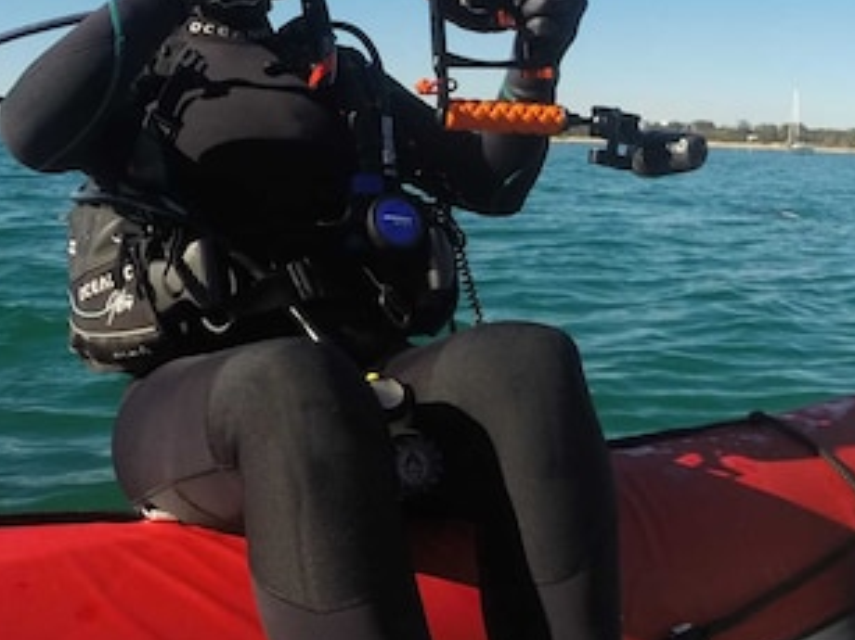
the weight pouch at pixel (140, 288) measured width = 0.6 ft
